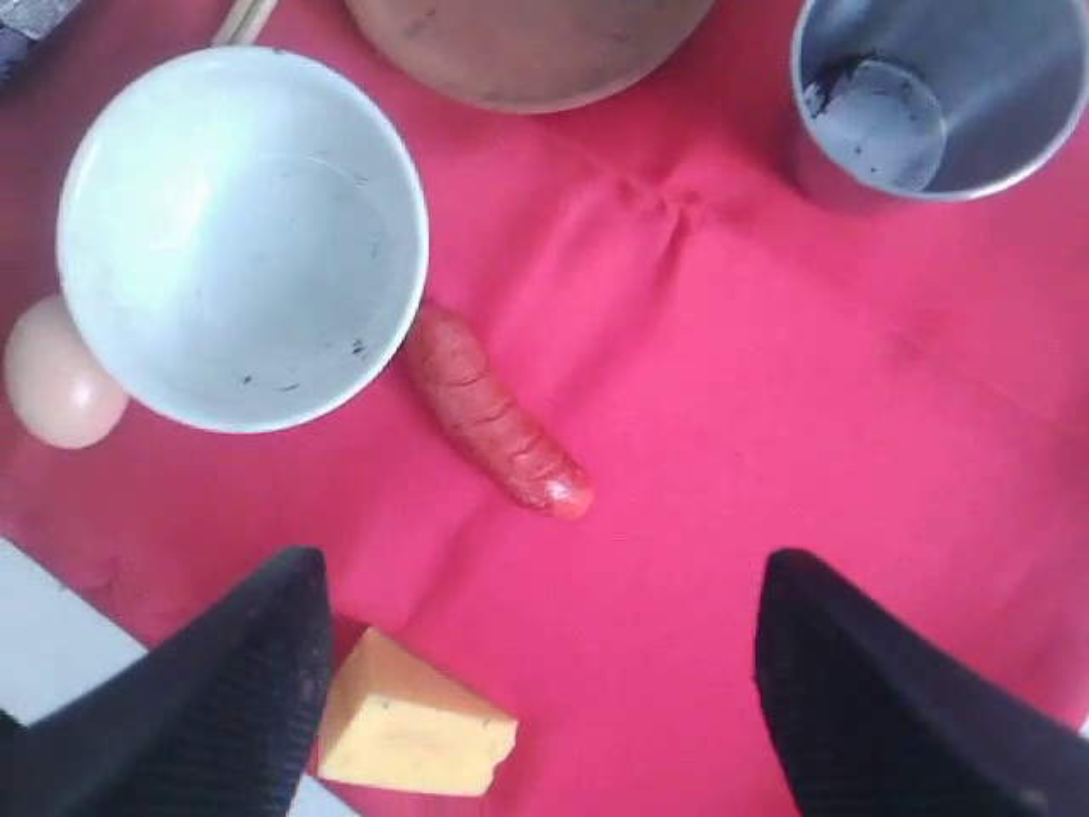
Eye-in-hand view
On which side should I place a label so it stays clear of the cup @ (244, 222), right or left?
Right.

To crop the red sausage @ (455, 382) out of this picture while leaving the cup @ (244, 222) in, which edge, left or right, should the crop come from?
Right.

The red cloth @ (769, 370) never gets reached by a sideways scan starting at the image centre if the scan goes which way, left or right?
Left.

